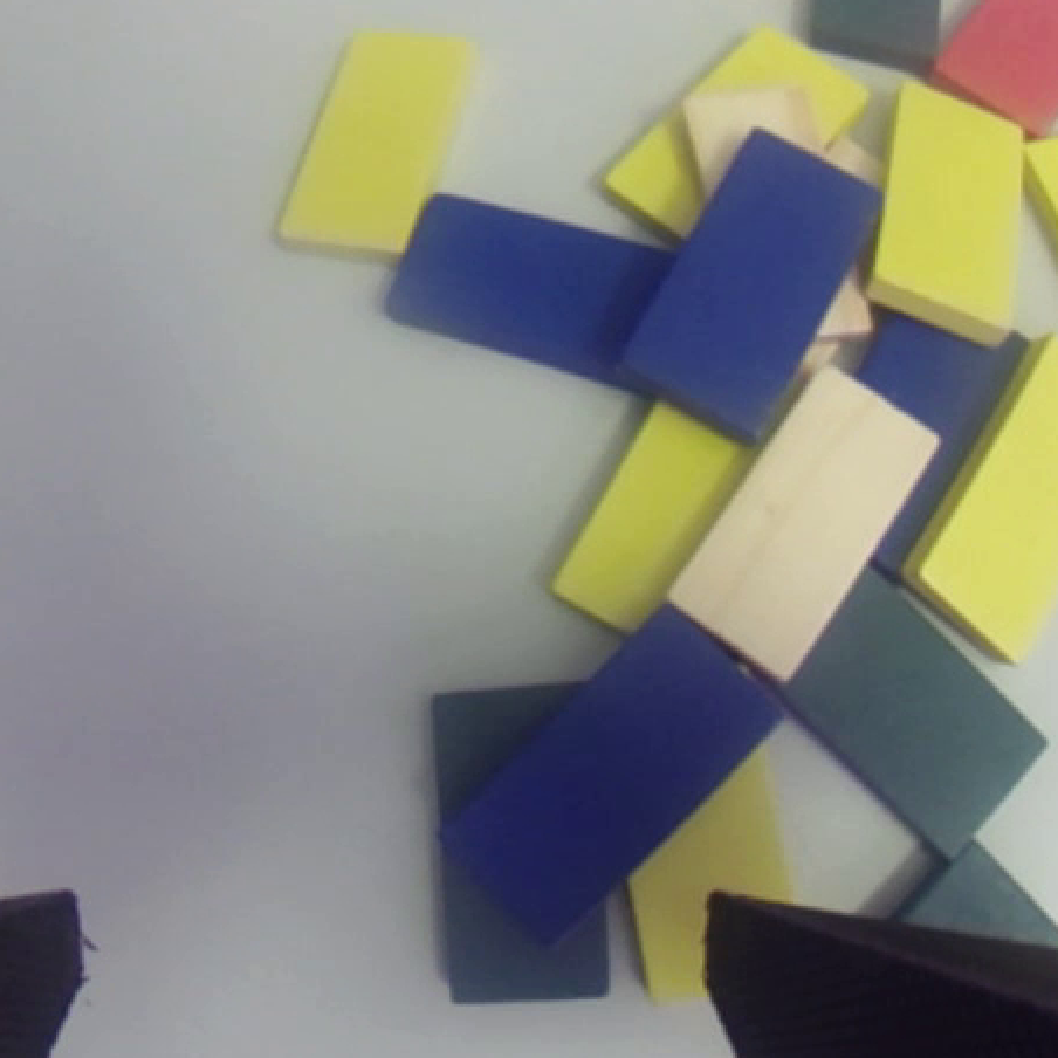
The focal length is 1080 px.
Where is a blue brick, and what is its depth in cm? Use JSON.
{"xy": [614, 771], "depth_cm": 13.1}
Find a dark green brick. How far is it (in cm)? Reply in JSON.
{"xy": [520, 960], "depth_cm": 13.7}
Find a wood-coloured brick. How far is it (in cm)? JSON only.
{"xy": [811, 537], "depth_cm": 12.9}
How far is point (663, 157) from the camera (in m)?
0.144
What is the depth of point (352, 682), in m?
0.151
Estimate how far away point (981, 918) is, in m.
0.123
